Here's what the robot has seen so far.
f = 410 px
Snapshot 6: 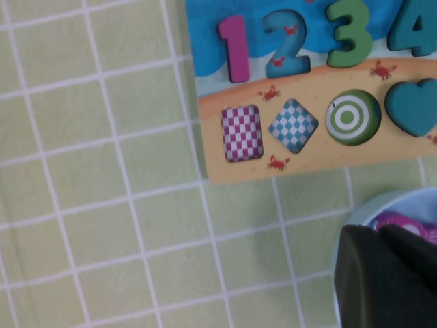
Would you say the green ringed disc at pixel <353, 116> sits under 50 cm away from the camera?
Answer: yes
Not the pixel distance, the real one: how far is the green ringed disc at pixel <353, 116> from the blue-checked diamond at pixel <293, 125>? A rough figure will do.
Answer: 4 cm
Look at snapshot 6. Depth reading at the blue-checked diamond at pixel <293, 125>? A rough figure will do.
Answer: 25 cm
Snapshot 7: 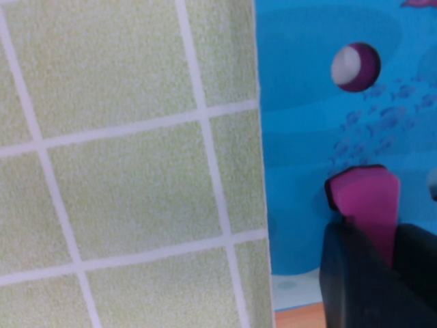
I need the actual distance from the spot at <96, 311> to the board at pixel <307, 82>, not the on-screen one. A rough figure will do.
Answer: 9 cm
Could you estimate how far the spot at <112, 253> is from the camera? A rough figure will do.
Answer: 12 cm
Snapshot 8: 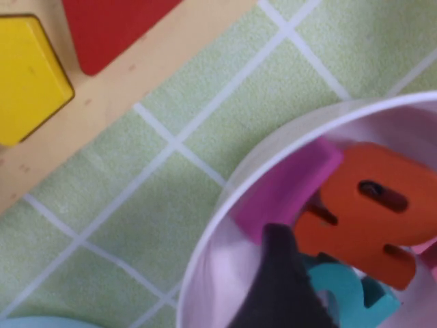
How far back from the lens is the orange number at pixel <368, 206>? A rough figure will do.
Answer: 12 cm
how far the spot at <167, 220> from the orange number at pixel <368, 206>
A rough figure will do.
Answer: 7 cm
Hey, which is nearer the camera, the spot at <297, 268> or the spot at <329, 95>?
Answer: the spot at <297, 268>
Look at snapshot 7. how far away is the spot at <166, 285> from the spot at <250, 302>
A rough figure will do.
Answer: 3 cm
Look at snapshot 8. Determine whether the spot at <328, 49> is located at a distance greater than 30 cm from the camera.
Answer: no
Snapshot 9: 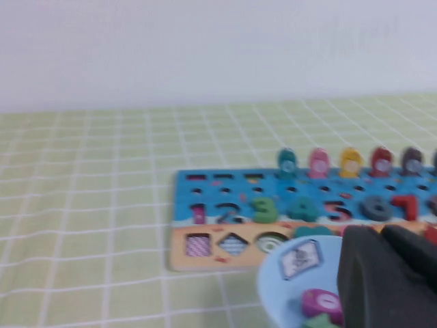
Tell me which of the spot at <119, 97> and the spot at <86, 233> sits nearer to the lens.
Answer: the spot at <86, 233>
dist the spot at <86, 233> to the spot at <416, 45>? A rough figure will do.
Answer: 64 cm
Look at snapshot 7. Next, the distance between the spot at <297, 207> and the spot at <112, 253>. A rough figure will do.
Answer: 6 cm
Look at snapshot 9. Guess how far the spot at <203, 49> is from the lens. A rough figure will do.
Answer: 66 cm
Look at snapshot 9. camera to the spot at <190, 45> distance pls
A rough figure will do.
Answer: 65 cm
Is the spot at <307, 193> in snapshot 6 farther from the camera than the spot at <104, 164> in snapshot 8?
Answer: yes
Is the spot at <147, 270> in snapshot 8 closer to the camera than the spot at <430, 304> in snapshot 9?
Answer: no
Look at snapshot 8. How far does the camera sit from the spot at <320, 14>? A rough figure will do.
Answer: 13 cm
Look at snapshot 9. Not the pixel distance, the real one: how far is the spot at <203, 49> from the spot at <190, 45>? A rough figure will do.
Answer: 2 cm
